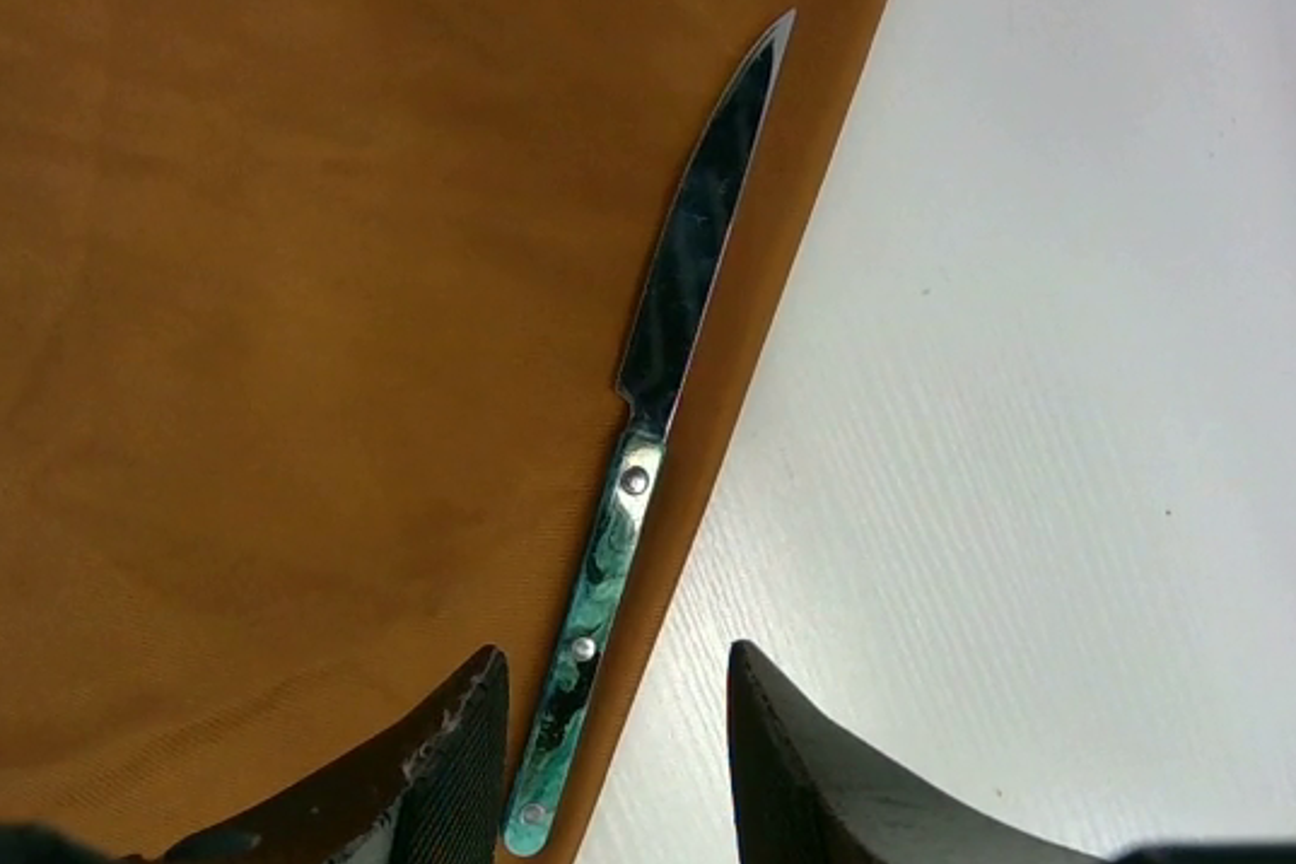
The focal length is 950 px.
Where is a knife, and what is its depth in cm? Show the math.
Pixel: (643, 416)
Opposite edges: (512, 851), (746, 57)
Span in the image = sqrt((746 - 512)^2 + (851 - 57)^2) = 828 px
True span: about 22.0 cm
Distance from the camera = focal length * true span / span in the image = 950 * 22.0 / 828 = 25.2 cm
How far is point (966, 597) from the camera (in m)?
0.286
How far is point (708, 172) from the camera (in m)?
0.250
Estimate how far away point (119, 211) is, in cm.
21.7
